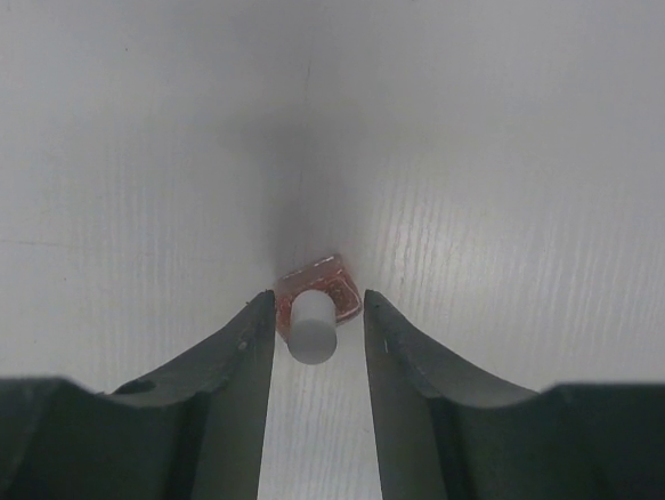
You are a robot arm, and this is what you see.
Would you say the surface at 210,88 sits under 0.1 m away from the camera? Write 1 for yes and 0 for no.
0

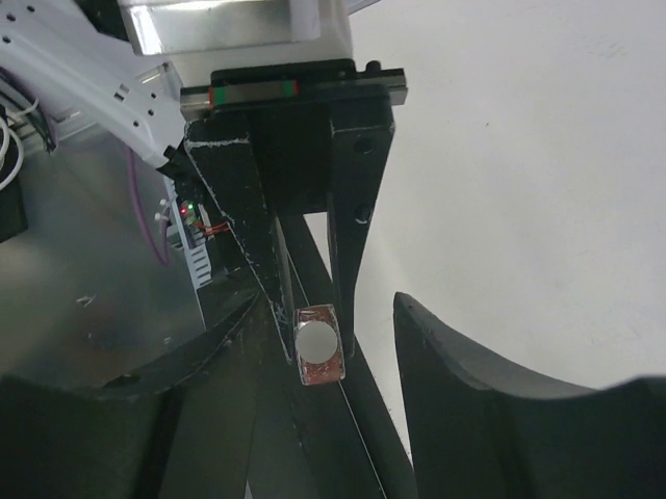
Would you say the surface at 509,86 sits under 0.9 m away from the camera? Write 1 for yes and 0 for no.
1

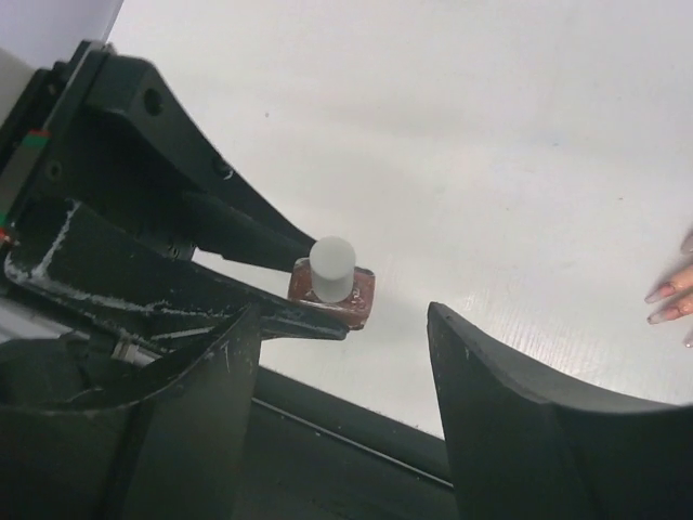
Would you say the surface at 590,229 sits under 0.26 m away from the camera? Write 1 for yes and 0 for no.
0

